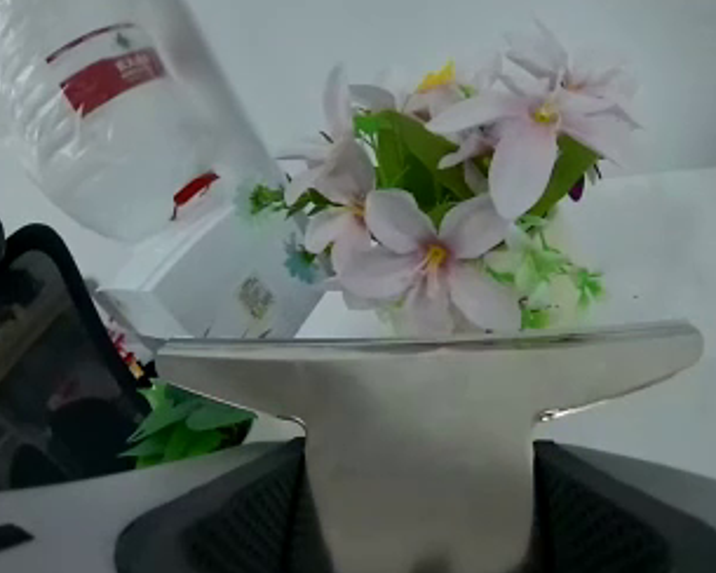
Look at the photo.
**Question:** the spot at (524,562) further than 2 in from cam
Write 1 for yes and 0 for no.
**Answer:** 1

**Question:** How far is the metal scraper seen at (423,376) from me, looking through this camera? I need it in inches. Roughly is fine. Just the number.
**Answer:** 3

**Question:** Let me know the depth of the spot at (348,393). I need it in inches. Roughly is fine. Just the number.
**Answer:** 4

